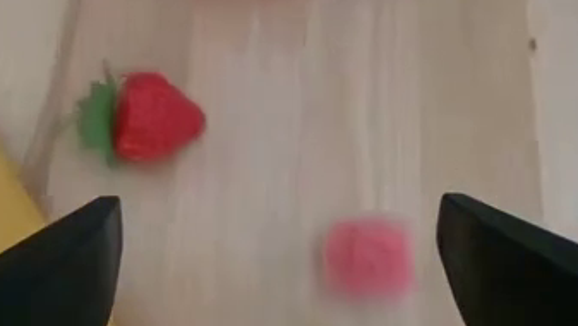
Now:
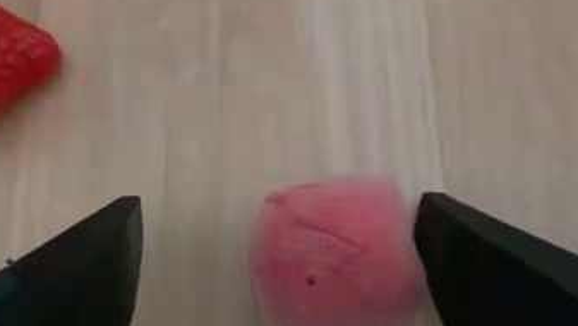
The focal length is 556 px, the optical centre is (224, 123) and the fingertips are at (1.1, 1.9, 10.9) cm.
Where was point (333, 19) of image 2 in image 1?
[367, 117]
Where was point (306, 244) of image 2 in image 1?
[366, 253]
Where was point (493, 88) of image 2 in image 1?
[451, 170]
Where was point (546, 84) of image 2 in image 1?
[479, 173]
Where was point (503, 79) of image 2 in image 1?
[457, 166]
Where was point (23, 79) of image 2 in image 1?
[187, 138]
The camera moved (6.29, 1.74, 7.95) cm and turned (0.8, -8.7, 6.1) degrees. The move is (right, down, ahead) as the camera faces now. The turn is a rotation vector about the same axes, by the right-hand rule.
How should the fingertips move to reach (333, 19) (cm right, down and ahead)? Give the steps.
In image 1: (367, 117)
Lens distortion: small
With the camera's turn undone = (367, 117) rotated by (-0.8, 8.7, -6.1) degrees = (460, 104)
Shift in x = 460 - 333 = 127 px
Pixels from centre = 460 - 224 = 236 px
Depth = (focal length · move right - pixels from centre · move ahead) / shift = (556 · 6.29 - 236 · 7.95) / 127 = (3497.24 - 1876.2) / 127 = 1621.04 / 127 = 12.8 cm
Right of the camera = (x - centre x) · depth / focal length = (333 - 224) · 12.8 / 556 = 2.5 cm
Down from the camera = (y - centre y) · depth / focal length = (19 - 123) · 12.8 / 556 = -2.4 cm
Offset = (right, down, depth) - fingertips = (2.5, -2.4, 12.8) - (1.1, 1.9, 10.9) = (1.4, -4.3, 1.9) cm
Between the fingers? no
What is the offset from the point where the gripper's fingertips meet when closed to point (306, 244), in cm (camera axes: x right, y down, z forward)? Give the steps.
In image 1: (366, 253)
Lens distortion: small
With the camera's turn undone = (366, 253) rotated by (-0.8, 8.7, -6.1) degrees = (475, 247)
Shift in x = 475 - 306 = 169 px
Pixels from centre = 475 - 224 = 251 px
Depth = (focal length · move right - pixels from centre · move ahead) / shift = (556 · 6.29 - 251 · 7.95) / 169 = (3497.24 - 1995.45) / 169 = 1501.79 / 169 = 8.9 cm
Right of the camera = (x - centre x) · depth / focal length = (306 - 224) · 8.9 / 556 = 1.3 cm
Down from the camera = (y - centre y) · depth / focal length = (244 - 123) · 8.9 / 556 = 1.9 cm
Offset = (right, down, depth) - fingertips = (1.3, 1.9, 8.9) - (1.1, 1.9, 10.9) = (0.2, 0.0, -2.0) cm
Between the fingers? yes
